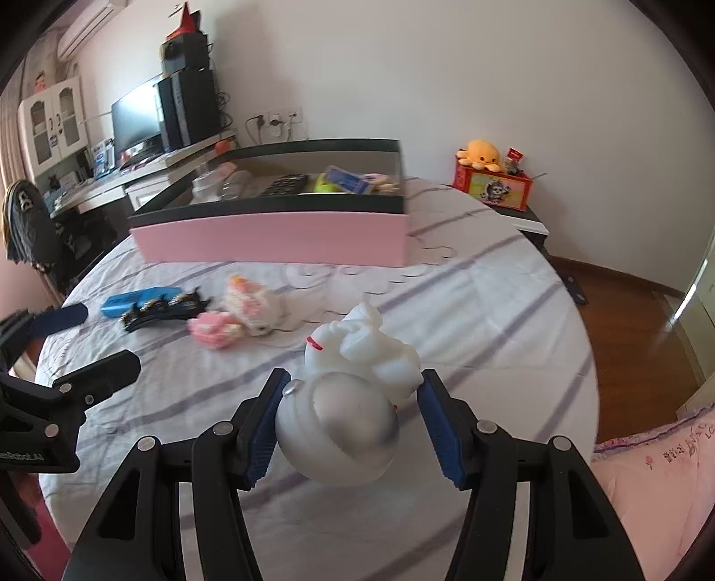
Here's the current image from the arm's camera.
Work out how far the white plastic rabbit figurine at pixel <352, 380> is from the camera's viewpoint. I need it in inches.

3.6 in

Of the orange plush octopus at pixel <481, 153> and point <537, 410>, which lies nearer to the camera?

point <537, 410>

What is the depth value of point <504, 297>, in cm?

18.0 cm

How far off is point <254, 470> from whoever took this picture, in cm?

6.4 cm

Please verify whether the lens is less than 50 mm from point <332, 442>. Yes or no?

no

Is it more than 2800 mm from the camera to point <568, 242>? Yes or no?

no

